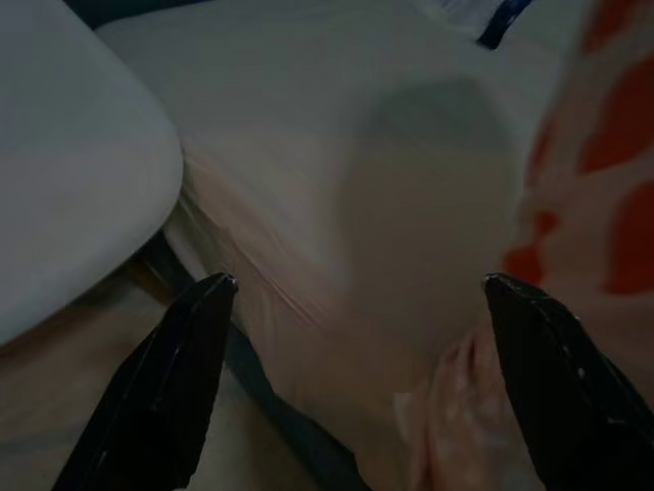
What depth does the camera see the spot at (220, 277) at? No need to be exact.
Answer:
Maybe 11 cm.
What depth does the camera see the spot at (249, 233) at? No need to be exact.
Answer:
Maybe 47 cm.
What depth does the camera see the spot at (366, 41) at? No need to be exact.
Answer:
Maybe 84 cm.
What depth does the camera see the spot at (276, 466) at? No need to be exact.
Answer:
Maybe 59 cm.
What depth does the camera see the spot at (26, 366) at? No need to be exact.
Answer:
Maybe 85 cm.
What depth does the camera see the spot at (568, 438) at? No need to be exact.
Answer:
Maybe 7 cm.
